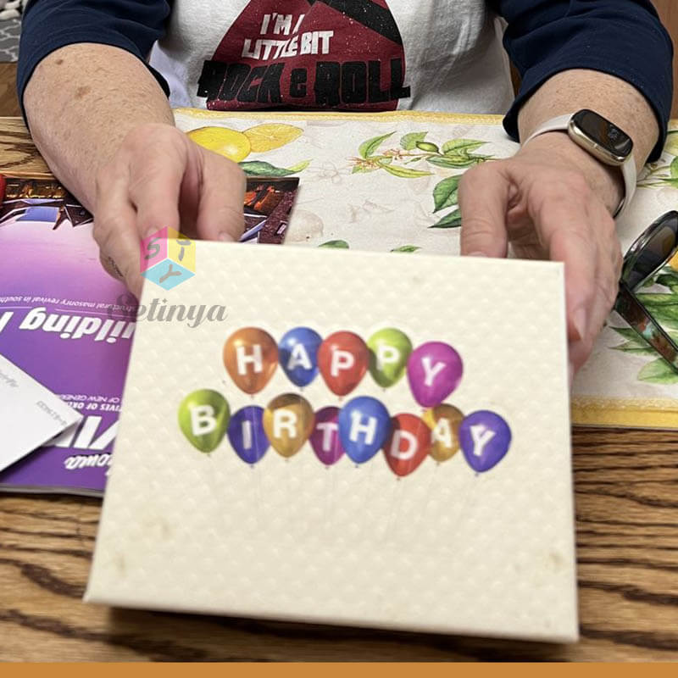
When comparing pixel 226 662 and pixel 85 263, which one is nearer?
pixel 226 662

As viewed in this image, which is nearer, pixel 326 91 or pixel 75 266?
pixel 75 266

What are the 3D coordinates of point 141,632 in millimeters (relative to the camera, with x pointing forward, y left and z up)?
(407, 106, -158)

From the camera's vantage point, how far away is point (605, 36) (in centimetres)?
73

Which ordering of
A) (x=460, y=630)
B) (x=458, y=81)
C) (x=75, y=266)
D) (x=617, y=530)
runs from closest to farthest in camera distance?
(x=460, y=630)
(x=617, y=530)
(x=75, y=266)
(x=458, y=81)

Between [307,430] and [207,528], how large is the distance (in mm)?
71

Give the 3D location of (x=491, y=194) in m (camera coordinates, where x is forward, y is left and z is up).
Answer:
(0.53, -0.11, 0.10)

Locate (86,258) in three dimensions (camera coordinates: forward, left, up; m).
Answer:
(0.63, 0.21, 0.07)

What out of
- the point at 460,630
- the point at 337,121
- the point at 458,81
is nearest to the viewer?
the point at 460,630

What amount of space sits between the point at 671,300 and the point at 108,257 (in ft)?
1.43

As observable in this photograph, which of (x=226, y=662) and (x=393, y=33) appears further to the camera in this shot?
(x=393, y=33)

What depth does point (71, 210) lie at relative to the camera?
695 millimetres

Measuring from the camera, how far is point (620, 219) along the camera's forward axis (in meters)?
0.67

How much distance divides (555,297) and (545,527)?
0.12m

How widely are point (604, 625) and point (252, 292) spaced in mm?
265

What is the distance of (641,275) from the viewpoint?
0.60 m

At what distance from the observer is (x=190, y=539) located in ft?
1.23

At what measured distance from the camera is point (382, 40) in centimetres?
88

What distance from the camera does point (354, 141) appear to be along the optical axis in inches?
30.3

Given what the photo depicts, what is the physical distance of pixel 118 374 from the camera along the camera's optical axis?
0.53 metres

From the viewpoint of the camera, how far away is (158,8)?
0.85 m

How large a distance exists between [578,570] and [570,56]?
19.6 inches

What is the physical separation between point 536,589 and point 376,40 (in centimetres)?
70
